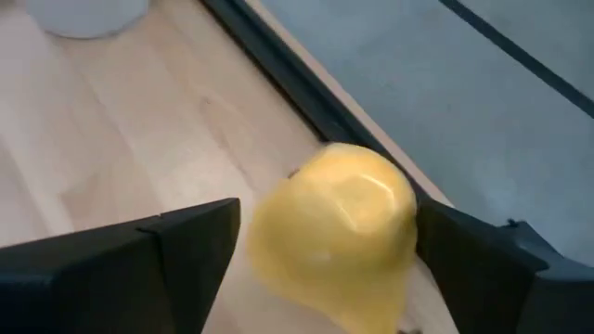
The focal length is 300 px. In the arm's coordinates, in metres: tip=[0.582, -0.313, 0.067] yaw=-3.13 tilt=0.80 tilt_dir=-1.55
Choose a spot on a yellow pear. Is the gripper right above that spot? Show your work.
Yellow pear: pixel (332, 231)
Where the gripper would land: (324, 218)
Gap right in the image ≈ 0.002 m
Gap up in the image ≈ -0.008 m
Image right, in the arm's axes = (cos(yaw), sin(yaw)) = (cos(-3.13), sin(-3.13)) = (-1.000, -0.012)
Image up, in the arm's axes = (-sin(yaw), cos(yaw)) = (0.012, -1.000)
Move = gap right × image right + gap up × image up = 0.002 × (-1.000, -0.012) + (-0.008) × (0.012, -1.000) = (-0.002, 0.008) m
Goal = tip + move = (0.582, -0.313) + (-0.002, 0.008) = (0.580, -0.305) m
Distance to move = √((-0.002)² + 0.008²) = 0.008 m
Lined up (within 0.02 m)? 0.008 < 0.02, so yes
